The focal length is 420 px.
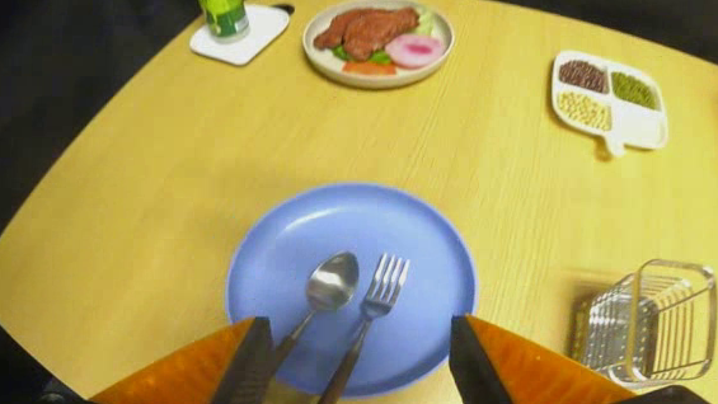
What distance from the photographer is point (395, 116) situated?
18.55 inches

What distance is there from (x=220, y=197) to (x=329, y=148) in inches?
5.25

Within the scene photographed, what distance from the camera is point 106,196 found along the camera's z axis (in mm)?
435

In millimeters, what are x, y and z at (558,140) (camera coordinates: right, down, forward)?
(227, -77, 432)

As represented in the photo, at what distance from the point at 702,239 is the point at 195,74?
70.0cm

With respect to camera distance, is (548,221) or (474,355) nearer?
(474,355)

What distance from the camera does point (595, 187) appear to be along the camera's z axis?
0.393m

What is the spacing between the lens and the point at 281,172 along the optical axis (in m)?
0.436

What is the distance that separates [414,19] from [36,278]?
0.642 metres

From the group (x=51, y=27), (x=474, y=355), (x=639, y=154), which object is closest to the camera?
(x=474, y=355)

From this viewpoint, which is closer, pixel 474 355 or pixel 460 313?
pixel 474 355

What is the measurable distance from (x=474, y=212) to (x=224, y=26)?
0.465 m

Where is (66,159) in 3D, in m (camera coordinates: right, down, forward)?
(-0.408, -0.056, 0.476)

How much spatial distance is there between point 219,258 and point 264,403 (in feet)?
0.531

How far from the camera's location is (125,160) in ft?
1.521

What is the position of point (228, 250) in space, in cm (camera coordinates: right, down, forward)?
(-12.6, 5.6, 38.7)

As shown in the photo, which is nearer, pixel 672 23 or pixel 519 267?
pixel 519 267

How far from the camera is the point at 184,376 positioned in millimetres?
103

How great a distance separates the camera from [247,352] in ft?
0.397

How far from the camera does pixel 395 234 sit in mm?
374

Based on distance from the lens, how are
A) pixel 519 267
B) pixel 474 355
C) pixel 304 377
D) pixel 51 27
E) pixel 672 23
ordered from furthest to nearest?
pixel 51 27 > pixel 672 23 > pixel 519 267 > pixel 304 377 > pixel 474 355

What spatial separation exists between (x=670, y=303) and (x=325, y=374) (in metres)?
0.317

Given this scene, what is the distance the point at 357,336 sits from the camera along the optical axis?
322 mm
